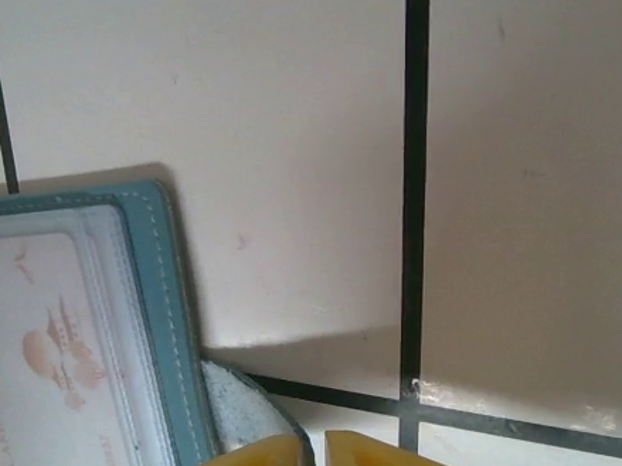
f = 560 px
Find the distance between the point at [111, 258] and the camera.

About 12.3 centimeters.

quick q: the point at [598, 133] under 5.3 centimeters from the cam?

No.

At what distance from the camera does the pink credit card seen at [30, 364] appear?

About 13.7 centimeters.

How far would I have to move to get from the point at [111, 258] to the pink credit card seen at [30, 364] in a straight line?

About 4.0 centimeters.

